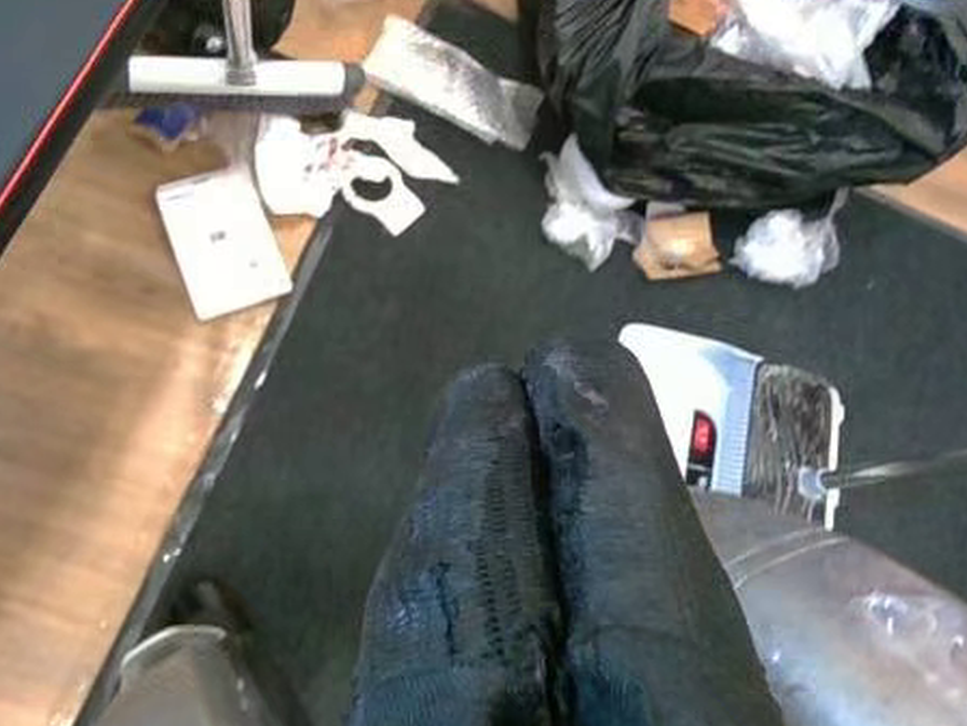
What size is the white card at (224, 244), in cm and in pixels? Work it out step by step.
Real size ≈ 13.7 cm
Opposite edges: (200, 176), (245, 305)
Size in the image = √((245 − 200)² + (305 − 176)²) = 137 px
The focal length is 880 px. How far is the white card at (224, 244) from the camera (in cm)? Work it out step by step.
Distance = focal length × real size / size in the image = 880 × 13.7 / 137 = 88.0 cm
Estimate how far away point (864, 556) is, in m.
0.327
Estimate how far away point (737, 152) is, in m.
0.907
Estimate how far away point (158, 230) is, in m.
0.842
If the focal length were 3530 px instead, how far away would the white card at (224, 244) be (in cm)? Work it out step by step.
Distance = focal length × real size / size in the image = 3530 × 13.7 / 137 = 353.0 cm
